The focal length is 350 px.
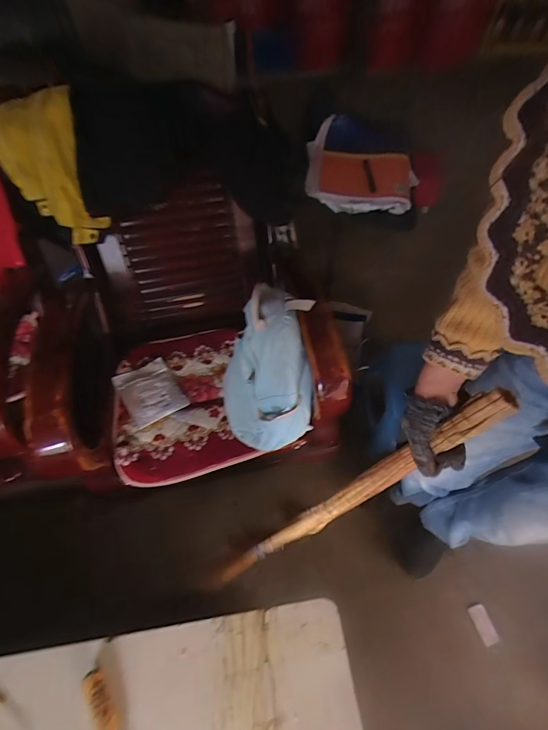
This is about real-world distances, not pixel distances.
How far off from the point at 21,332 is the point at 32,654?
0.80m

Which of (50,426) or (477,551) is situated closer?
(50,426)

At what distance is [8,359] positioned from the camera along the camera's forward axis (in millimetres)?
1025

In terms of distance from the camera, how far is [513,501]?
2.100ft

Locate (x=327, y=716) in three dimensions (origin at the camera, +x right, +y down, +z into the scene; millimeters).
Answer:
(85, 562, 558)

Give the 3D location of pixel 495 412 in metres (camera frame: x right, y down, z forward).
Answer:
(0.280, 0.059, 0.441)

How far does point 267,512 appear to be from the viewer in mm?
1100

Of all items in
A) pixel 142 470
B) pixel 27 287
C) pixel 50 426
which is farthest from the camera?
pixel 27 287

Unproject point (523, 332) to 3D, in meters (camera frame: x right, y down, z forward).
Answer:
(0.151, -0.019, 0.211)

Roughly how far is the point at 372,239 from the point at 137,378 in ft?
3.05

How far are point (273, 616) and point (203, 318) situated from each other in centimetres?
84.3

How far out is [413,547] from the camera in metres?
1.01

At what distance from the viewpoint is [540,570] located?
969 millimetres

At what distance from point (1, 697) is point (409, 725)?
3.012 feet

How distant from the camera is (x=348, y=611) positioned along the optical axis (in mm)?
974

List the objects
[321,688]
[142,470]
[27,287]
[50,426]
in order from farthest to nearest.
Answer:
[27,287]
[142,470]
[50,426]
[321,688]

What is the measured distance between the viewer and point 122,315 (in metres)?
1.03

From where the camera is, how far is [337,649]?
601 millimetres

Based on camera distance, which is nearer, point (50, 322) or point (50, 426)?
point (50, 426)

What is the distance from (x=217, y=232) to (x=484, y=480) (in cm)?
90.0

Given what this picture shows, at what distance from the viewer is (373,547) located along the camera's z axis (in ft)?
3.30

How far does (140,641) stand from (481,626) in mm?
912

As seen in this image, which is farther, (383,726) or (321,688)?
(383,726)
